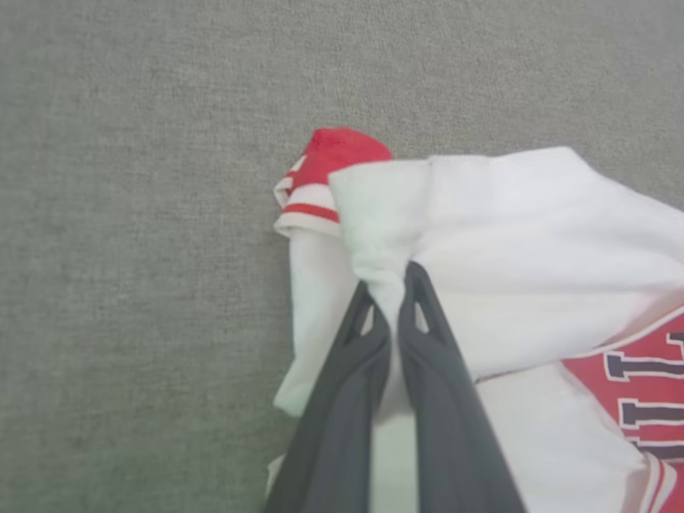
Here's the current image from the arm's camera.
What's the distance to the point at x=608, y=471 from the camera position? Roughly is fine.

16 centimeters

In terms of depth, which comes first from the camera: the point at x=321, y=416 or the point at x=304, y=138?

The point at x=321, y=416

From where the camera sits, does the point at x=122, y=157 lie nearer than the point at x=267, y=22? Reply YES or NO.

YES

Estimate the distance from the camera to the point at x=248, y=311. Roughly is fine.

16 centimeters

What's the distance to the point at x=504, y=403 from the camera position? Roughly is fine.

16 centimeters

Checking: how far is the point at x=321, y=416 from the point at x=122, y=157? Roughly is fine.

14 centimeters

